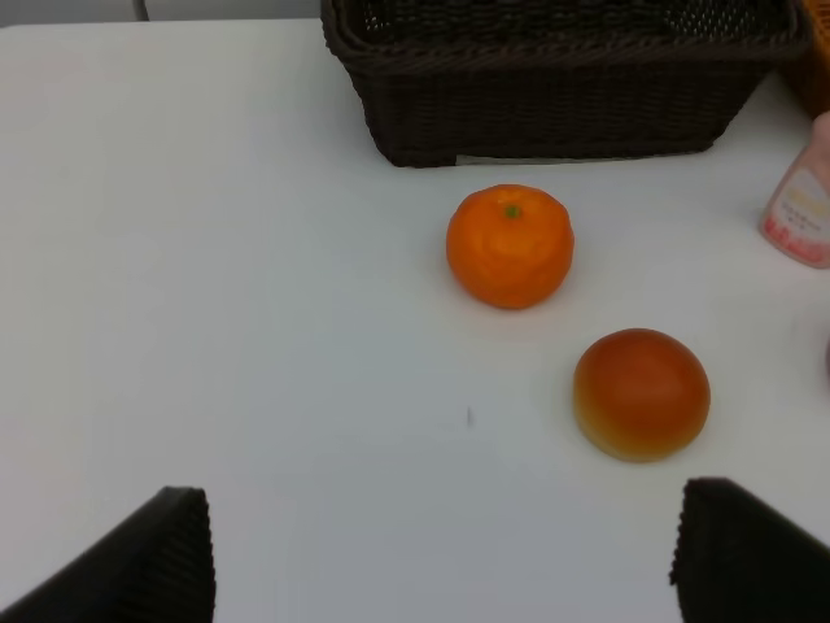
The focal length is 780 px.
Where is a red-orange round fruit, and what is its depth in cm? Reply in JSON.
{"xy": [643, 393], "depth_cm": 35.5}
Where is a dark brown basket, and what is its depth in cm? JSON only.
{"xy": [557, 99], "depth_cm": 45.7}
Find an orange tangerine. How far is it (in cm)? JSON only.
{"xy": [511, 245], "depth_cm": 41.1}
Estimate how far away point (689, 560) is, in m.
0.118
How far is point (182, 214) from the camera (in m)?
0.473
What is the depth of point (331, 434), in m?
0.387
